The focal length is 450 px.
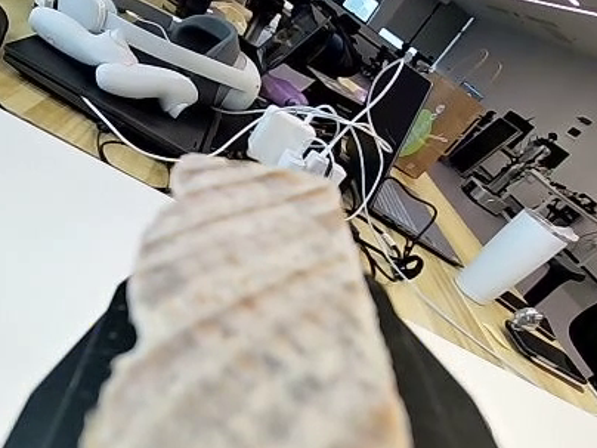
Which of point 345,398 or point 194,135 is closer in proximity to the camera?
point 345,398

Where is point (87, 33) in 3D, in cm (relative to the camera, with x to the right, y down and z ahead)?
(-24.6, -22.2, 51.6)

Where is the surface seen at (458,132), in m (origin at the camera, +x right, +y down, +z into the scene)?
(0.458, -0.262, 1.371)

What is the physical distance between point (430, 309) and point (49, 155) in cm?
54.8

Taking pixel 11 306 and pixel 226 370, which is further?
pixel 11 306

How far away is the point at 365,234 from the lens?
0.76 meters

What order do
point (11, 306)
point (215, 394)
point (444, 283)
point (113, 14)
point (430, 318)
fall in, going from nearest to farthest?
point (215, 394) → point (11, 306) → point (113, 14) → point (430, 318) → point (444, 283)

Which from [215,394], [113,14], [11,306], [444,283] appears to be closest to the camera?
[215,394]

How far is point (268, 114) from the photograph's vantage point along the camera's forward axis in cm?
62.1

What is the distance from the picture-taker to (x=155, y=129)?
0.53 m

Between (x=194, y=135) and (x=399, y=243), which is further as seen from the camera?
(x=399, y=243)

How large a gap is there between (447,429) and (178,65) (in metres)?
0.60

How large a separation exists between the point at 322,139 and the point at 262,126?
0.298ft

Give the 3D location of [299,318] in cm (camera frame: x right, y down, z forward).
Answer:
(0.0, 1.5, 6.9)

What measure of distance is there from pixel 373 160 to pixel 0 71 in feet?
1.65

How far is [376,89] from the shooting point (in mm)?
717

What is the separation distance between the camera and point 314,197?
3.41 inches

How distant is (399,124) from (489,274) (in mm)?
305

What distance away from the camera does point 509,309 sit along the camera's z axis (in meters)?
0.91

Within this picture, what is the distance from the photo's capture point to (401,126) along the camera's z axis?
0.80 meters

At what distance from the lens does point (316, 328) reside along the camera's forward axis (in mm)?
68

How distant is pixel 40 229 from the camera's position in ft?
1.04

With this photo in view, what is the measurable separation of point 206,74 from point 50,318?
431mm
